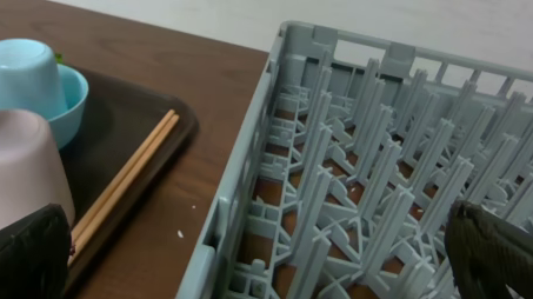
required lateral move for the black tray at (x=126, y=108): left
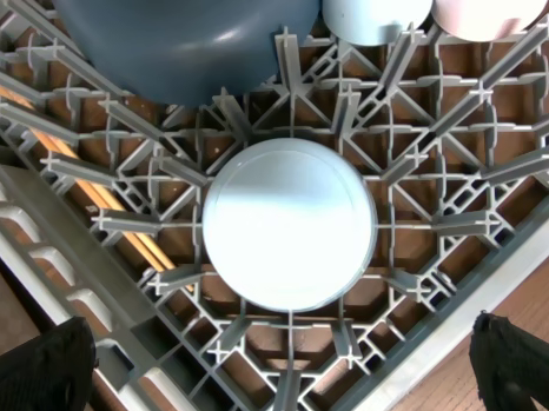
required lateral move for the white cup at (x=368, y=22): right
